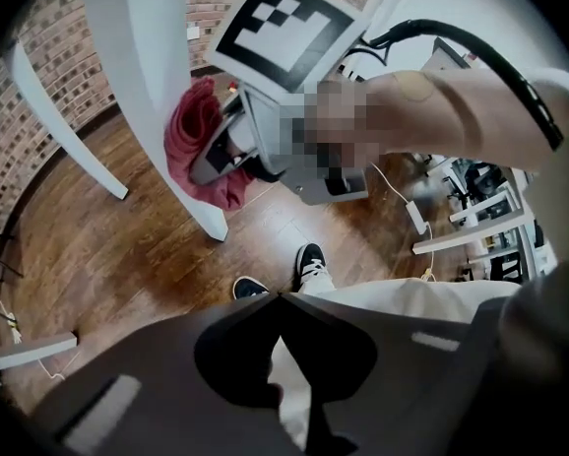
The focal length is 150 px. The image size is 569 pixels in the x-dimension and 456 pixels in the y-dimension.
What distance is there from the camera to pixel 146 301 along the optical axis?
1.246 feet

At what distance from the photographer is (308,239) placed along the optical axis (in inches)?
24.18

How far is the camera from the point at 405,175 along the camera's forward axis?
1.022 metres

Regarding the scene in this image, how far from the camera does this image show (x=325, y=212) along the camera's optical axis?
2.219ft

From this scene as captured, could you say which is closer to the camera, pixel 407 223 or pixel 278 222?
pixel 278 222

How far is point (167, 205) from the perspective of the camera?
49.1 cm

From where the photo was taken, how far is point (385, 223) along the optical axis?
778 mm

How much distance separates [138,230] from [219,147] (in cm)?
60.1

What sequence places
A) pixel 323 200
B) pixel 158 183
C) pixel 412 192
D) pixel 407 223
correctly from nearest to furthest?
pixel 323 200
pixel 158 183
pixel 407 223
pixel 412 192

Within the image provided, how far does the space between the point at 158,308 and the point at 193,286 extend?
158 millimetres

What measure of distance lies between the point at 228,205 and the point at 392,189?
1.115 metres

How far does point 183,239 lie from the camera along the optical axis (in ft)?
1.571

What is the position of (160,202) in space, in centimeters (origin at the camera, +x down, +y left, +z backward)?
(-9.9, 49.3, -48.5)

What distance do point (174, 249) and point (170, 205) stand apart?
0.180 meters

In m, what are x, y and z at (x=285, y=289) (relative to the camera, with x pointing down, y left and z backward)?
(0.226, -0.007, -0.533)

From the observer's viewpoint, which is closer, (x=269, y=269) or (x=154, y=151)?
(x=154, y=151)

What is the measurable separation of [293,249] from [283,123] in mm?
521

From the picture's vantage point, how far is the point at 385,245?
732 millimetres

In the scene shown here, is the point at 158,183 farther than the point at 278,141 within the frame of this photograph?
Yes

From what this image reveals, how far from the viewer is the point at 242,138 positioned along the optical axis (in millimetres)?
109

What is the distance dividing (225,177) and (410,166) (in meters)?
1.665

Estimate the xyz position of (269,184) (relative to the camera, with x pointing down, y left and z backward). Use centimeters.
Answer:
(-19.0, 6.6, -63.5)

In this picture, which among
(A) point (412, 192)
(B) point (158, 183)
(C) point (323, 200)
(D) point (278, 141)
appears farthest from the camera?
(A) point (412, 192)
